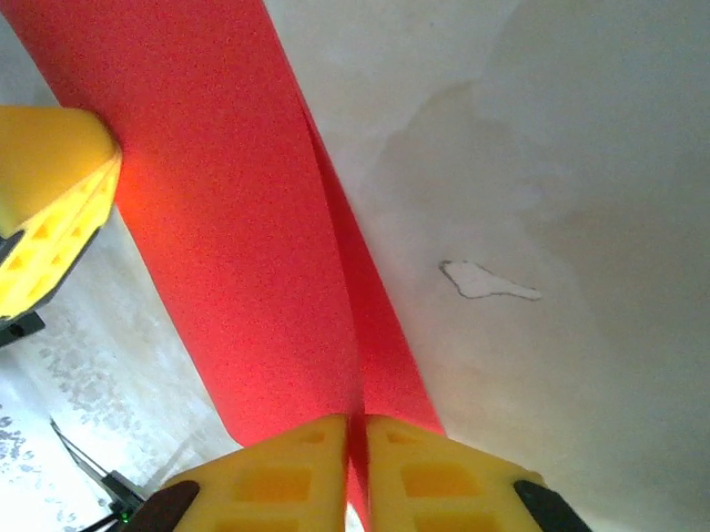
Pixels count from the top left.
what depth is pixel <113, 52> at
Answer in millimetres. 109 millimetres
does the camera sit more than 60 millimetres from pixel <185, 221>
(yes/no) yes
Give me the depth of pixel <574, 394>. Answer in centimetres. 7.1 centimetres
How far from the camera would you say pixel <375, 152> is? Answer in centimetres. 7.4 centimetres
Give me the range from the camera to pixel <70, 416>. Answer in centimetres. 47.1 centimetres
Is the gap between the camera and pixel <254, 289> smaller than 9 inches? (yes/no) yes
